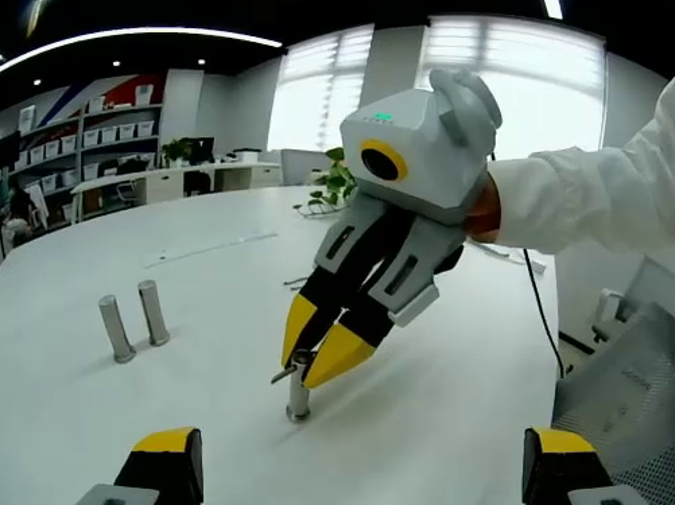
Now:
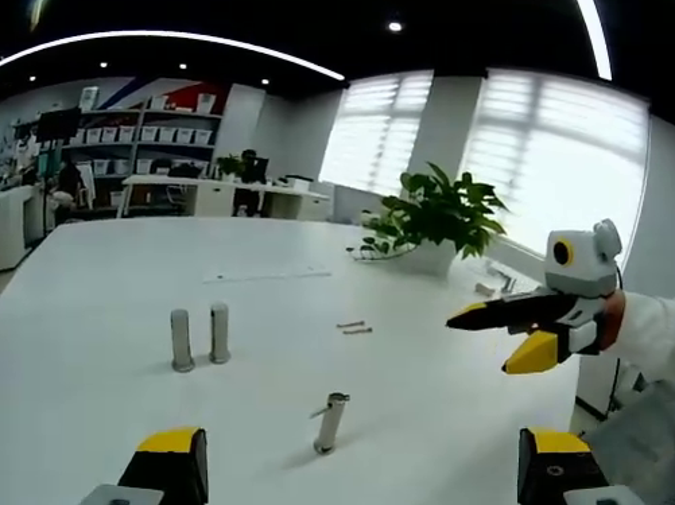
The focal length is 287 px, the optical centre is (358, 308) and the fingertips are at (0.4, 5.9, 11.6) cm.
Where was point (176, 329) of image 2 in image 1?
[107, 318]
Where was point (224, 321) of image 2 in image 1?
[155, 299]
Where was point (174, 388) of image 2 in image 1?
[119, 380]
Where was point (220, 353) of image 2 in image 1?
[159, 334]
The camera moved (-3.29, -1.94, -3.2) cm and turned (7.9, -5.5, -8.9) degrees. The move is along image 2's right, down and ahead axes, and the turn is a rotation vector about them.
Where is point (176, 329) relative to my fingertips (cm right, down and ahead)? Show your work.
In image 1: (107, 318)
Lens distortion: too large to triangulate
Depth by eye: about 23.8 cm
Right of the camera: about -17.9 cm
Down from the camera: about 2.0 cm
From the fingertips = (right, down, depth) - fingertips = (-17.9, 2.0, 23.8) - (0.4, 5.9, 11.6) = (-18.3, -3.9, 12.2) cm
Between the fingers? no
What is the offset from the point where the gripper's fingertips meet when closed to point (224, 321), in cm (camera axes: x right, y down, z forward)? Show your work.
In image 1: (155, 299)
Lens distortion: too large to triangulate
Depth by eye: about 27.4 cm
Right of the camera: about -14.0 cm
Down from the camera: about 1.3 cm
From the fingertips = (right, down, depth) - fingertips = (-14.0, 1.3, 27.4) - (0.4, 5.9, 11.6) = (-14.4, -4.6, 15.8) cm
Between the fingers? no
